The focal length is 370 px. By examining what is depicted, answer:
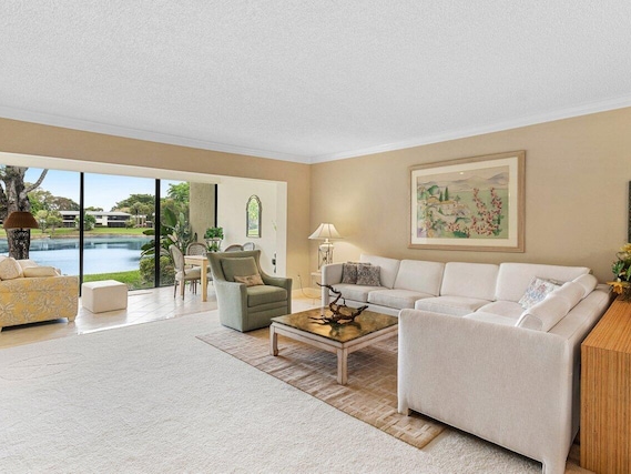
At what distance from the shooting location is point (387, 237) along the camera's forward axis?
230 inches

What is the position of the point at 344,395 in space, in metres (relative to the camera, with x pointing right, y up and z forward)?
(0.23, -1.25, 2.93)

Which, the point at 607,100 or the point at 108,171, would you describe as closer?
the point at 607,100

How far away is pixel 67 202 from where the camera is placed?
6.90 metres

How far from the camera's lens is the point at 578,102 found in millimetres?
3838

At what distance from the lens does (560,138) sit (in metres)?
4.13

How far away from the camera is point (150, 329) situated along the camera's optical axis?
15.5 ft

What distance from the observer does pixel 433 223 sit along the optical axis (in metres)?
5.28

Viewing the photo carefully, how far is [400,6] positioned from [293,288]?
532 cm

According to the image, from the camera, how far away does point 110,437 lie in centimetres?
234

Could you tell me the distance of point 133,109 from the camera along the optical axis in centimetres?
402

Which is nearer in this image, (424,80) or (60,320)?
(424,80)

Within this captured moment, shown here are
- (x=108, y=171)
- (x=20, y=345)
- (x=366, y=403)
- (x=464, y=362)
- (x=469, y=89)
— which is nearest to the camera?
(x=464, y=362)

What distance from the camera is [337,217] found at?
6.55 metres

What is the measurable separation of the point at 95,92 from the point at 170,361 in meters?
2.66

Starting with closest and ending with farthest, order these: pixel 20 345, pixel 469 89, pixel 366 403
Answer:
1. pixel 366 403
2. pixel 469 89
3. pixel 20 345

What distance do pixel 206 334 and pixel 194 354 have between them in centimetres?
71

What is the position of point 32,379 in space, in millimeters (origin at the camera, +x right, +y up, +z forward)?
(-2432, -1221, 3200)

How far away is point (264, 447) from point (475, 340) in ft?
4.68

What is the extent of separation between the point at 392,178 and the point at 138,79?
3751 mm

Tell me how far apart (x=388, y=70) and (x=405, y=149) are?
105 inches

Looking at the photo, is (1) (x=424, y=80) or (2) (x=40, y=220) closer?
(1) (x=424, y=80)

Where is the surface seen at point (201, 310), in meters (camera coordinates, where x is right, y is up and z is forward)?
(-1.79, -1.15, 5.83)
